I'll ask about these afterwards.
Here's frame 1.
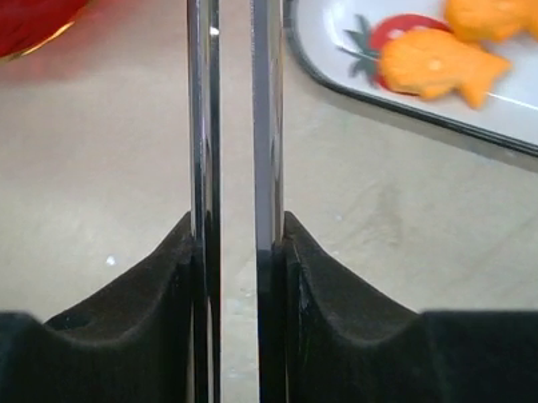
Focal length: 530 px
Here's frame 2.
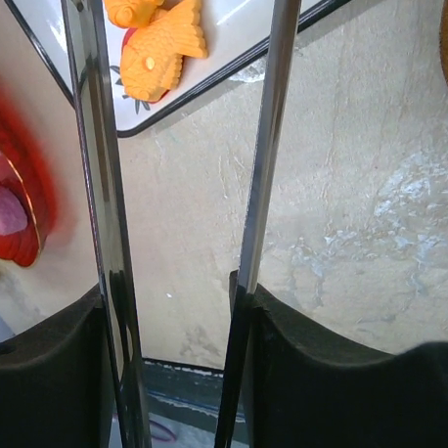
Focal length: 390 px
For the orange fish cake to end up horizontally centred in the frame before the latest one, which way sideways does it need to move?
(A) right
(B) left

(B) left

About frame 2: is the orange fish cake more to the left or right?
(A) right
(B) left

(B) left

